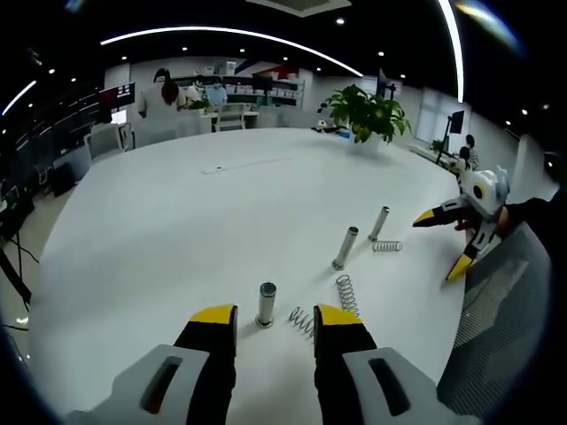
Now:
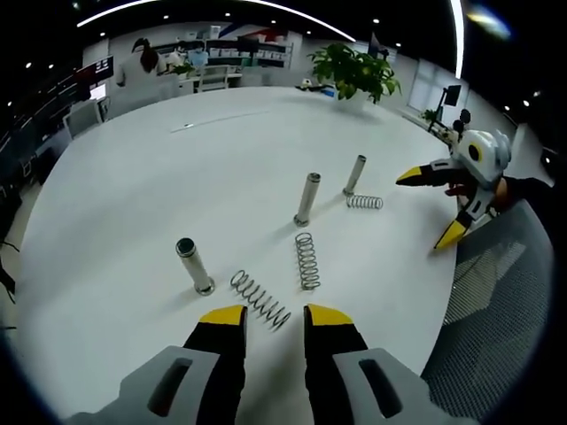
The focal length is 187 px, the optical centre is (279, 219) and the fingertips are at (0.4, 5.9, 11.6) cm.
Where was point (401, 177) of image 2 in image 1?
[417, 220]
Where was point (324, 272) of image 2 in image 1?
[361, 305]
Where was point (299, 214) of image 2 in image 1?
[337, 260]
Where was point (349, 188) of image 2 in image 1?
[374, 234]
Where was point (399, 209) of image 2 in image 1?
[415, 249]
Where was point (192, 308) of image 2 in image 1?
[252, 339]
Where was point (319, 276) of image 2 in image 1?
[358, 309]
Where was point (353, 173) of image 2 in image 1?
[377, 222]
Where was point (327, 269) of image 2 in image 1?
[362, 303]
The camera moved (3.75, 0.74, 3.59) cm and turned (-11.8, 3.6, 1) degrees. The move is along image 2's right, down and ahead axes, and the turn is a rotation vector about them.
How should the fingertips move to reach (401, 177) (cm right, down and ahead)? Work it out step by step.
Match in image 1: (417, 220)
Lens distortion: too large to triangulate
Estimated depth ≈ 24.9 cm
Right of the camera ≈ 19.6 cm
Down from the camera ≈ -6.8 cm
From the fingertips = (right, down, depth) - fingertips = (19.6, -6.8, 24.9) - (0.4, 5.9, 11.6) = (19.2, -12.7, 13.3) cm
Between the fingers? no
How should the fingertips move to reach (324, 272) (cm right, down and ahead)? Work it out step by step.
Match in image 1: (361, 305)
Lens distortion: too large to triangulate
Estimated depth ≈ 16.0 cm
Right of the camera ≈ 4.0 cm
Down from the camera ≈ 4.7 cm
From the fingertips = (right, down, depth) - fingertips = (4.0, 4.7, 16.0) - (0.4, 5.9, 11.6) = (3.6, -1.2, 4.4) cm
Between the fingers? no
